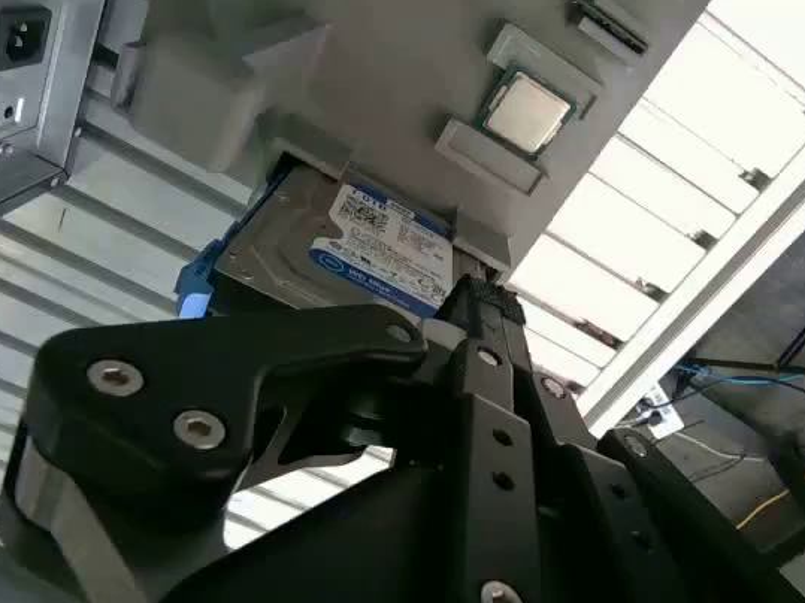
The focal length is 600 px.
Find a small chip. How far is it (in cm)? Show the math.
Location: (526, 114)
Edges: (494, 94), (556, 134)
Span in the image = √((556 − 494)² + (134 − 94)²) = 74 px
Actual span ≈ 3.5 cm
Distance = focal length × actual span / span in the image = 600 × 3.5 / 74 = 28.4 cm
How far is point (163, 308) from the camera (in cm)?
36.2
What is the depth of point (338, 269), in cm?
21.2
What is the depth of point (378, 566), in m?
0.068
